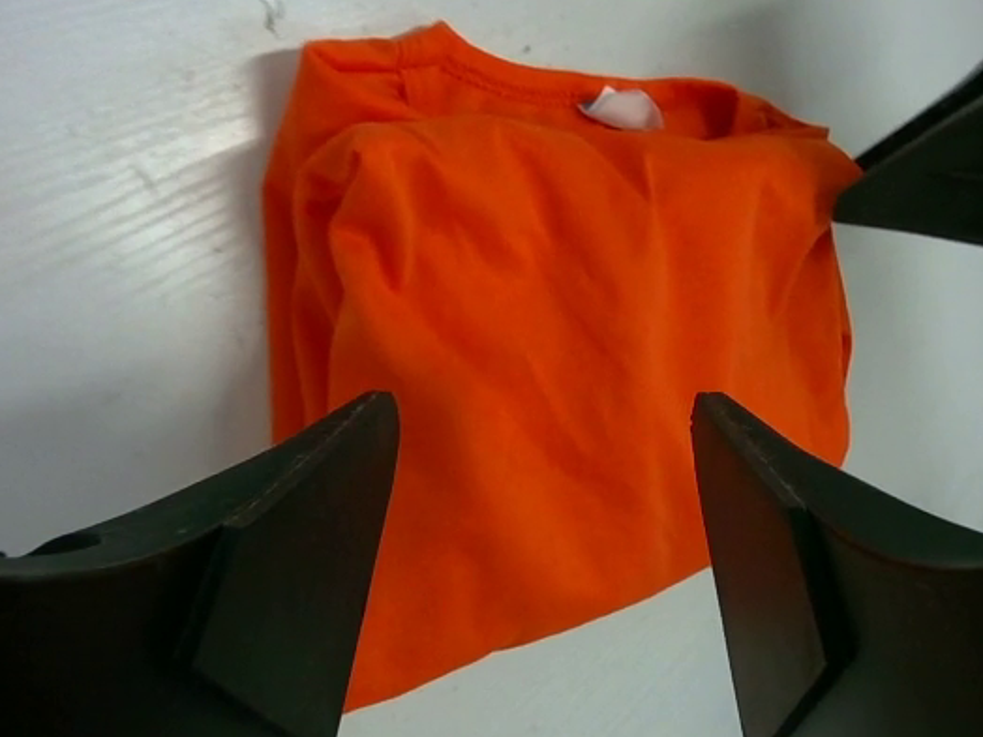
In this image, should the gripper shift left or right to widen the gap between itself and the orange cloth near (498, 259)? Right.
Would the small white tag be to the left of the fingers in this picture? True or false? False.
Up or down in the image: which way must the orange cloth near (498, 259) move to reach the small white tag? Up.
